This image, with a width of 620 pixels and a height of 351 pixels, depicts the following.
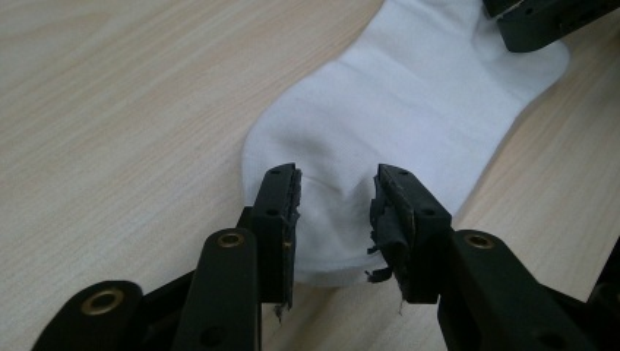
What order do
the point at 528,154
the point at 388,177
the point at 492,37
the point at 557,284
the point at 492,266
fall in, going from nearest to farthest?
the point at 492,266
the point at 388,177
the point at 557,284
the point at 528,154
the point at 492,37

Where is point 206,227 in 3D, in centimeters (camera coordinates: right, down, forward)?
(-3.9, 1.9, 11.9)

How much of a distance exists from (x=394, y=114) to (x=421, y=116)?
14mm

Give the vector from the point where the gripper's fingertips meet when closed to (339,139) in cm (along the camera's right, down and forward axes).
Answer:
(0.2, -2.1, 0.6)

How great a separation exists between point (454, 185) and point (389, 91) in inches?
1.98

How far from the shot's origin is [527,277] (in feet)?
0.19

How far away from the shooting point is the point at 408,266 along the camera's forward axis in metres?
0.07

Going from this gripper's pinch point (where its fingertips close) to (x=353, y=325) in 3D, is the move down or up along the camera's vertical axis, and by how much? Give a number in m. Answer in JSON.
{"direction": "down", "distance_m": 0.045}

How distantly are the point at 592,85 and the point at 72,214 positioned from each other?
0.26m

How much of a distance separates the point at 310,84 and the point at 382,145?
0.131ft

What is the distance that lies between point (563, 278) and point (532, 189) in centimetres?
3.8

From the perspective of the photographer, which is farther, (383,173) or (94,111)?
(94,111)

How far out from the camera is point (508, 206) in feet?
0.45

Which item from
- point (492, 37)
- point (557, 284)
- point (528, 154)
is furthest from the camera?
point (492, 37)

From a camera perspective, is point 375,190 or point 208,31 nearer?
point 375,190

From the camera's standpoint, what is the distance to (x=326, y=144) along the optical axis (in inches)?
4.60

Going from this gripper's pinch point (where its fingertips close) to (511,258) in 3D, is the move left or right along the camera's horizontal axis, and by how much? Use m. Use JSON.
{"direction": "right", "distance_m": 0.030}

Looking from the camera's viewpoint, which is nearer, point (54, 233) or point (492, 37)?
point (54, 233)

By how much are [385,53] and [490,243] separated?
11.8cm

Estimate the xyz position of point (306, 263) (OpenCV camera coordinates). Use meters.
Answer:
(-0.001, 0.027, 0.097)

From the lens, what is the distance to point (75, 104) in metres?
0.13

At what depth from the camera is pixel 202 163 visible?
0.424 feet

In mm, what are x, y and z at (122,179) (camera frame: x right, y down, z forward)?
(-73, 1, 123)

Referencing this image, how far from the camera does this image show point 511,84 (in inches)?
6.37

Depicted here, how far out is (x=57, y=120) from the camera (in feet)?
0.42

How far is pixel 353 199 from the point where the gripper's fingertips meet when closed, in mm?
7

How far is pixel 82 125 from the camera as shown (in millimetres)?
130
